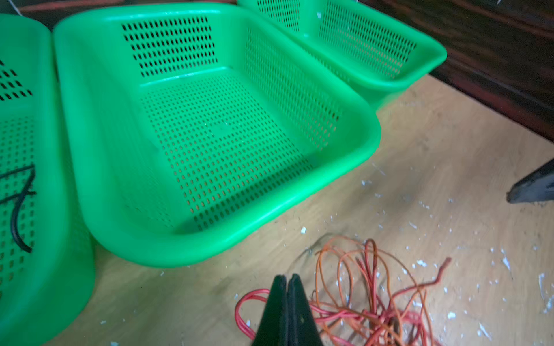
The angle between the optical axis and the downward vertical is 37 degrees.
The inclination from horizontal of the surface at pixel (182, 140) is 0 degrees.
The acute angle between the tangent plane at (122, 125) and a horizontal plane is 77 degrees.
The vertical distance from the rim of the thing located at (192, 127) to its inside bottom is 0.092 metres.
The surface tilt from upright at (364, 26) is 12 degrees.
